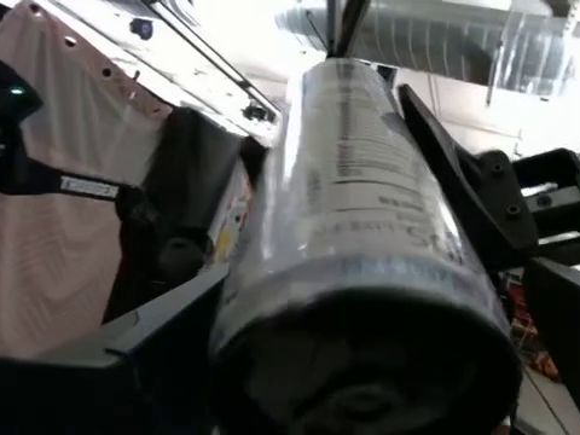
<question>distance left right from fingers to the can near column 360, row 344?</question>
<answer>Left: 0.7 cm</answer>
